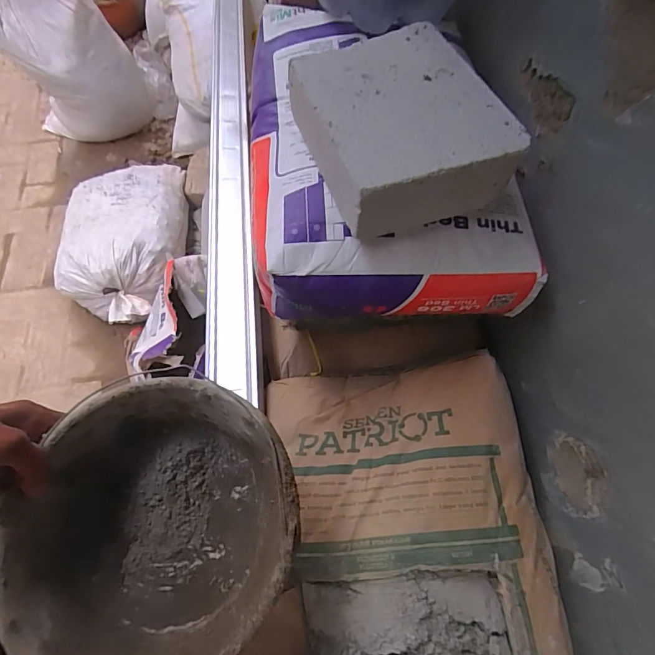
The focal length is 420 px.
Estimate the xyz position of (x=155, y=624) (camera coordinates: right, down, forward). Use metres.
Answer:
(-0.163, 0.281, 0.394)

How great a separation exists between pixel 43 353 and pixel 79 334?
0.334 ft

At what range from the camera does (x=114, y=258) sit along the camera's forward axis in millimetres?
1066

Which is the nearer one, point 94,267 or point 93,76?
point 94,267

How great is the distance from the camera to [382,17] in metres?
0.619

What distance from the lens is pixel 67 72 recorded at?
3.994 ft

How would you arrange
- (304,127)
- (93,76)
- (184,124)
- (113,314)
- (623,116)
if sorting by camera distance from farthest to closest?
(184,124)
(93,76)
(113,314)
(304,127)
(623,116)

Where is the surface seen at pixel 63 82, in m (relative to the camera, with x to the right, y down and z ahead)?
(-0.782, -0.725, 1.235)

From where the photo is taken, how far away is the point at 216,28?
1.171 metres

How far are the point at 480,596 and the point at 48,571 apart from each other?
1.412 ft

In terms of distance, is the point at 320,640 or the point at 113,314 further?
the point at 113,314

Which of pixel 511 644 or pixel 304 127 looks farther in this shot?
pixel 304 127

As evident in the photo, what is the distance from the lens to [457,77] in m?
0.464

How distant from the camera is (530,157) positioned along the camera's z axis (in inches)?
22.23

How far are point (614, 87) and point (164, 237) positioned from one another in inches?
40.02

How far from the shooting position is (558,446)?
591 mm

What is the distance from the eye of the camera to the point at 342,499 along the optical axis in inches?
20.10

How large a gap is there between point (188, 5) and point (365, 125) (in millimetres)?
1181

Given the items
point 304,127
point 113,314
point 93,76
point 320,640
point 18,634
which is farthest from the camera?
point 93,76

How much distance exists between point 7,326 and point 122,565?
103.2 centimetres

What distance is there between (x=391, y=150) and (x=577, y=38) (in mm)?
268

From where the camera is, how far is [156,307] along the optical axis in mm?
818

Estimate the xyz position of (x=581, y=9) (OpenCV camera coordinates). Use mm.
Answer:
(273, -342, 449)
